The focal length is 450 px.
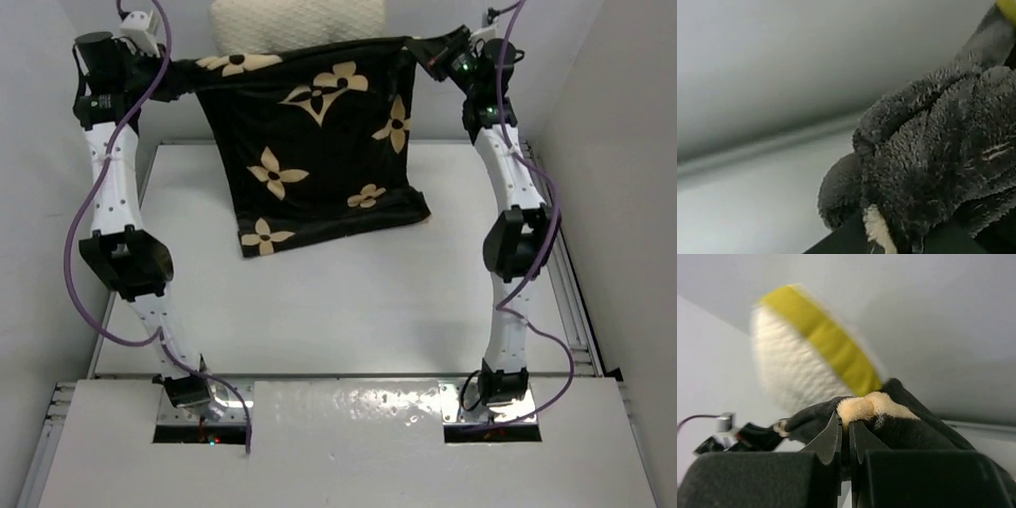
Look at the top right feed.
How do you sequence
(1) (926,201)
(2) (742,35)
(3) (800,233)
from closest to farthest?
(1) (926,201), (2) (742,35), (3) (800,233)

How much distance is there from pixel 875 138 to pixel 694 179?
46.7 centimetres

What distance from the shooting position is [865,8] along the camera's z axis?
1.288 ft

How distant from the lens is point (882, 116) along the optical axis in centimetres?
12.0

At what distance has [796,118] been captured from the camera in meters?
0.51

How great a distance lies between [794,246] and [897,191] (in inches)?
17.08

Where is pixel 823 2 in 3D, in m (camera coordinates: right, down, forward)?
(-0.018, -0.101, 0.372)

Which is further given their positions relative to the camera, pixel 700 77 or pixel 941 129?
pixel 700 77

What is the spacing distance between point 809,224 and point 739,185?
9.9cm

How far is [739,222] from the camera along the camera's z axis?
535 millimetres

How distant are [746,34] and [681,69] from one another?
0.202 feet

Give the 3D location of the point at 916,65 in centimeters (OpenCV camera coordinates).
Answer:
(7.8, -6.8, 48.9)

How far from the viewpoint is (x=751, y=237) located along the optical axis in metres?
0.52

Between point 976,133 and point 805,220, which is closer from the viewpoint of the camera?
point 976,133

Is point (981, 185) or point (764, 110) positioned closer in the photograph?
point (981, 185)

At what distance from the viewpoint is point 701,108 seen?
1.450 ft

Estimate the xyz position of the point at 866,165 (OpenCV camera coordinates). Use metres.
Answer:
(0.005, 0.010, 0.114)

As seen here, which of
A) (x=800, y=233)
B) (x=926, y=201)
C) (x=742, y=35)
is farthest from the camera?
(x=800, y=233)

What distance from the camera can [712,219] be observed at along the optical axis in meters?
0.54

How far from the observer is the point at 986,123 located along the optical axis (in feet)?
0.34

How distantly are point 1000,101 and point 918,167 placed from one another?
0.03 meters

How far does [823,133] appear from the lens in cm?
54.3

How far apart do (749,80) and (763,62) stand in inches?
1.01
